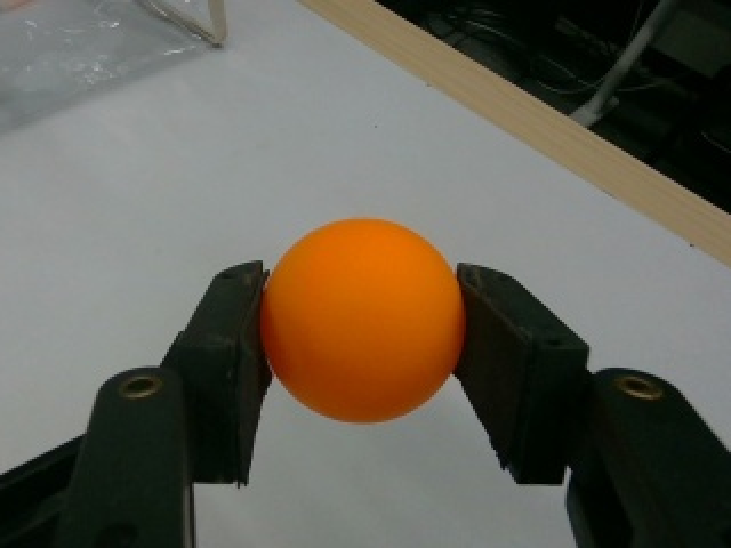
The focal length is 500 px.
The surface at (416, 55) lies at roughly 429 mm from the camera.
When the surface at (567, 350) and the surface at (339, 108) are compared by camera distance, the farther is the surface at (339, 108).
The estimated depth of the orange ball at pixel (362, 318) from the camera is 74 mm.
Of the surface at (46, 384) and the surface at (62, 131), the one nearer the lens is the surface at (46, 384).
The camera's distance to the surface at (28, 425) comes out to 180 mm.
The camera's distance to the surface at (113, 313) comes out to 214 mm.
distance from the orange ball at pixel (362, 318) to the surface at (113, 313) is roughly 180 mm
